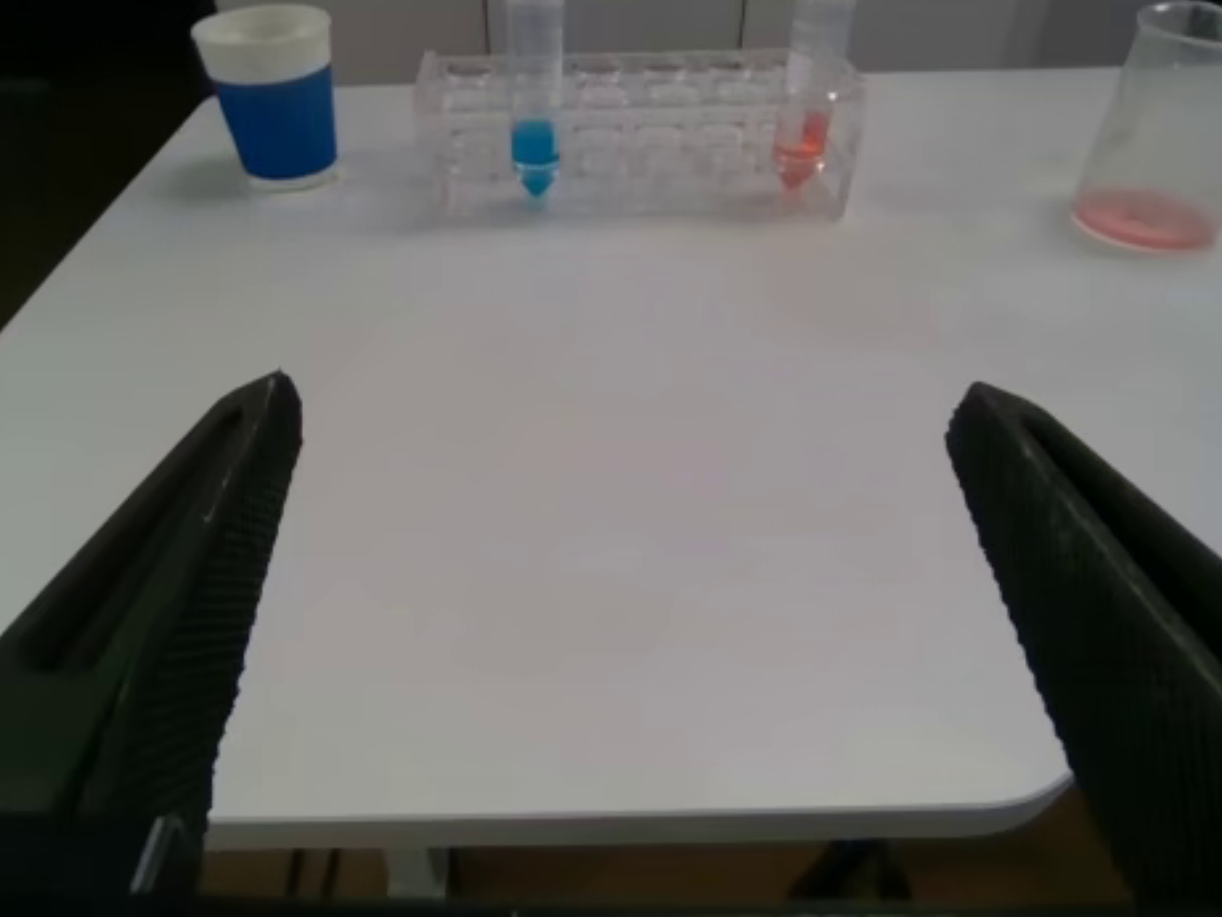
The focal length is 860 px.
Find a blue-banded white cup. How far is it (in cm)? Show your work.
Location: (261, 43)
Edges: (221, 100), (333, 95)
Size in the image = √((333 - 221)² + (100 - 95)²) = 112 px
True size ≈ 6.3 cm
Depth = focal length · true size / size in the image = 860 · 6.3 / 112 = 48.4 cm
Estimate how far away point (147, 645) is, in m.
0.08
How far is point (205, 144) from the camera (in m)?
0.59
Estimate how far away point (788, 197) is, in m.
0.48
